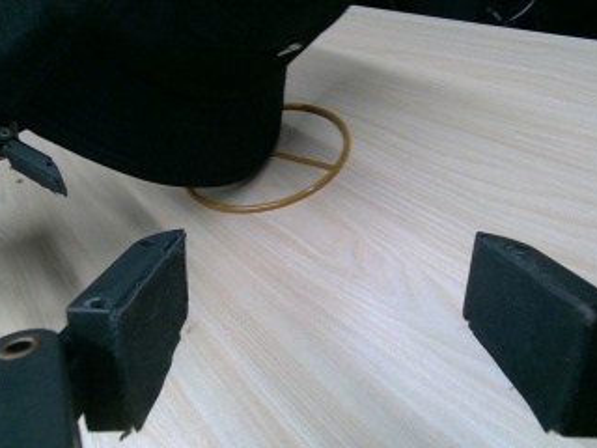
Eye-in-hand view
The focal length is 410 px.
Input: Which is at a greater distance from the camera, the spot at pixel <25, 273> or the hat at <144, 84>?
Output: spot at pixel <25, 273>
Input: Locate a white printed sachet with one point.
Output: not in the image
